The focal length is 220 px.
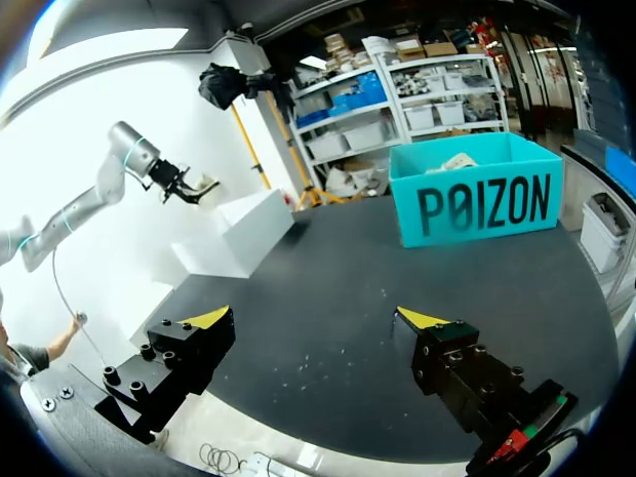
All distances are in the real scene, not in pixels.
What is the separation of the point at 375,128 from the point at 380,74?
0.595 metres

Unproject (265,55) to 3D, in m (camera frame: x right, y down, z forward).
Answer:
(-0.712, -2.481, 2.113)

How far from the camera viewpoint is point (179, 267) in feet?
4.683

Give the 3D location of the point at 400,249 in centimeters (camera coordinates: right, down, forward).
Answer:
(17.7, 2.4, 44.2)

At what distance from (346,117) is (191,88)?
162.3 centimetres

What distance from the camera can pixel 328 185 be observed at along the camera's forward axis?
276.5 cm

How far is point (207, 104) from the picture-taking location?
1.615 meters

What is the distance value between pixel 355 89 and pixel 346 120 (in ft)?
1.294

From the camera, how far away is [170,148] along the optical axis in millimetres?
1363

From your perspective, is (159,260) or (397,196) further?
(159,260)

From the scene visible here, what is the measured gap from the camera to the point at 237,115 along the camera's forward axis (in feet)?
4.817

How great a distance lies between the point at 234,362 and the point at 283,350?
105mm

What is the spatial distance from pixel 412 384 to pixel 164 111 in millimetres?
2168

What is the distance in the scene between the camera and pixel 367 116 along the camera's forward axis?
6.762 feet

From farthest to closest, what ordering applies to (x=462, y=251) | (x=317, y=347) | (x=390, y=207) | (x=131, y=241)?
(x=131, y=241) → (x=390, y=207) → (x=462, y=251) → (x=317, y=347)

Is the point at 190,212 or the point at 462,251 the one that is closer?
the point at 462,251

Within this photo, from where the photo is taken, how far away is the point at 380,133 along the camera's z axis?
1.996 m

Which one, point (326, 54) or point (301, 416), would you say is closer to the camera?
point (301, 416)

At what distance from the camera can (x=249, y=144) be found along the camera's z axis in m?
1.563

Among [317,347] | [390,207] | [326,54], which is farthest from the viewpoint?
[326,54]

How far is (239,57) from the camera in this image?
175.2 centimetres

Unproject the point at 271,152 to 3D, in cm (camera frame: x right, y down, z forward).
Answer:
(-52.6, -97.3, 228.3)

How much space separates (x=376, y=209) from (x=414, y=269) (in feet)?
0.944
